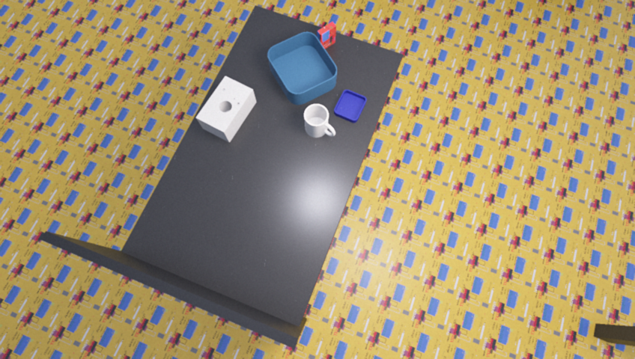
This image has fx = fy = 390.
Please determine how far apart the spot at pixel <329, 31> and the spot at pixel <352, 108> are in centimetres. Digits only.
26
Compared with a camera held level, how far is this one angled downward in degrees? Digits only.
72
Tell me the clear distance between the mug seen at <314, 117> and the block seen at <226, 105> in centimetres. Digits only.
18
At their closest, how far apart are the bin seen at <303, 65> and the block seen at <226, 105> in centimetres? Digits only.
9
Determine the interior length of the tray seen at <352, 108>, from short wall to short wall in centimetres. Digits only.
9
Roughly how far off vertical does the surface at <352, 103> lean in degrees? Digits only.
90
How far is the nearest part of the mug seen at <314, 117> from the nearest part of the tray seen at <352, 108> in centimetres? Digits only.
4
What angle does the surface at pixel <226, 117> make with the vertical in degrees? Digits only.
90
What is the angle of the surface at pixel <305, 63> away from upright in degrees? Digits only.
90
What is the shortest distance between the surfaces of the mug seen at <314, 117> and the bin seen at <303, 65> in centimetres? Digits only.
6
